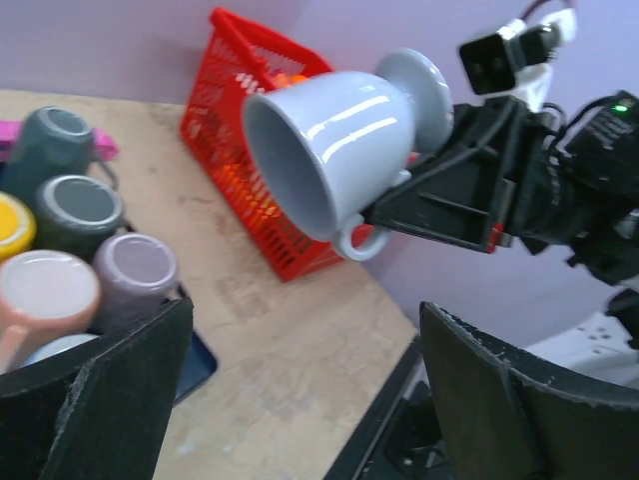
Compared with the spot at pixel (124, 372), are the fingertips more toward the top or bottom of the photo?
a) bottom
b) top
b
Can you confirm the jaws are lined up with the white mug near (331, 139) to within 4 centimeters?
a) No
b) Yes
b
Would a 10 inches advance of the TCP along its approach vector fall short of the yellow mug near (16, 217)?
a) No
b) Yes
a
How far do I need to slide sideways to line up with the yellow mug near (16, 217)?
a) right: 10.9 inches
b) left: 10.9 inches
b
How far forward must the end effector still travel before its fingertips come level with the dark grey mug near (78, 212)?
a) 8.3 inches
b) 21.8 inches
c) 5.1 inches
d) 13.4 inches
a
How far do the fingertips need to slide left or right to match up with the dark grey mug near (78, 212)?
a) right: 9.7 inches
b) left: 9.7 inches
b
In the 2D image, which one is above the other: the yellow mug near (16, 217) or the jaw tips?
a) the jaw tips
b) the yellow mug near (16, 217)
b
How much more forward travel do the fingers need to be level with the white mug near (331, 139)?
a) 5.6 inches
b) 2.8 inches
b
